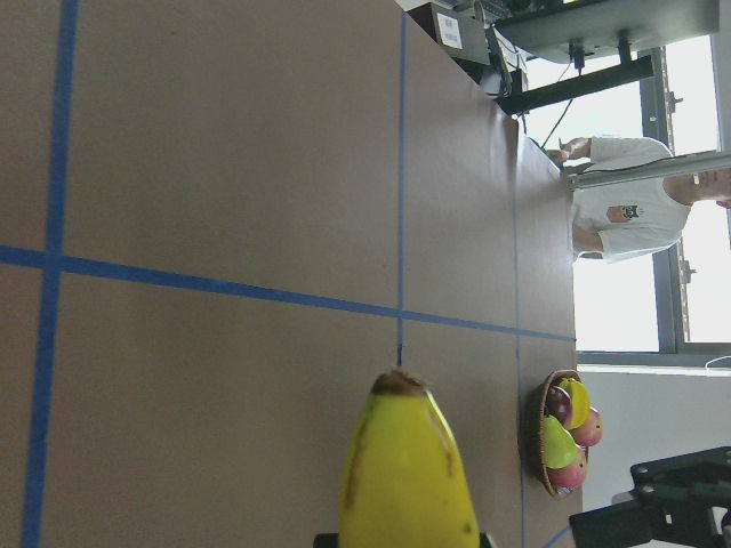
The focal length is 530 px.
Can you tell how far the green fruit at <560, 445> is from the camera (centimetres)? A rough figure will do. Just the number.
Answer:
90
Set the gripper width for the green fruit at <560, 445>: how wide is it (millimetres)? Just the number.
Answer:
54
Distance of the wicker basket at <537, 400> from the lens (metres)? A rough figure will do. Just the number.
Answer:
0.95
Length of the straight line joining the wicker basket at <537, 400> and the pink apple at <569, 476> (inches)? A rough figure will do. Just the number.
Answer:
6
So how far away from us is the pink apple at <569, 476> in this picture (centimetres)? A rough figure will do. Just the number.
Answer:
94
